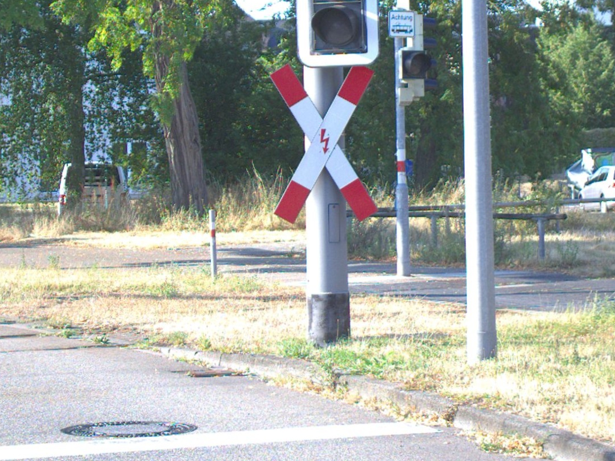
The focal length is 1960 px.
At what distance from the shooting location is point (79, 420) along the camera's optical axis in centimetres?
1190

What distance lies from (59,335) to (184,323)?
5.22ft

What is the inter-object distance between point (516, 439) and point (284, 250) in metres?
21.8

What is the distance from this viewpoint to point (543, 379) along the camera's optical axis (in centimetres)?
1263

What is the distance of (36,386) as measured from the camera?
13910 millimetres

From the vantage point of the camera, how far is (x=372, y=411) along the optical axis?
12.2 meters

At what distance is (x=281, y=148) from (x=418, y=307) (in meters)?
26.9

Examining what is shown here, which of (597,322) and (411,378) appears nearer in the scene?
(411,378)

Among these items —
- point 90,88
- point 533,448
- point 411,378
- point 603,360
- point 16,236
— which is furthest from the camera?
point 90,88

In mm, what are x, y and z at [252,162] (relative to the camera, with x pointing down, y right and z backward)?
(-1589, -1312, -46240)

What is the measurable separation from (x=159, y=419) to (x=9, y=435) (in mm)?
1019

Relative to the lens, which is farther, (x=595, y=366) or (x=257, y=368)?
(x=257, y=368)

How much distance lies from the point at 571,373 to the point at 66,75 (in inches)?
1235

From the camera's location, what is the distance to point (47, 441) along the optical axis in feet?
36.0

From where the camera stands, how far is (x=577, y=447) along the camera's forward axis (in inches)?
389

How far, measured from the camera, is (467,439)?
11009 millimetres

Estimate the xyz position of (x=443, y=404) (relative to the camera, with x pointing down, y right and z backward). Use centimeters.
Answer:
(103, 81, -1167)

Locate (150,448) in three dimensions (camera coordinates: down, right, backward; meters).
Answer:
(1.18, -0.86, -10.70)

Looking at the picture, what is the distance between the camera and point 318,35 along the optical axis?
42285 millimetres

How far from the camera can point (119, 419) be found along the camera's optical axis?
11.9m

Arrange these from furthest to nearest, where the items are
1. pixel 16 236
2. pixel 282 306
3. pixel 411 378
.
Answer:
pixel 16 236, pixel 282 306, pixel 411 378

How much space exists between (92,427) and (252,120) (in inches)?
1390
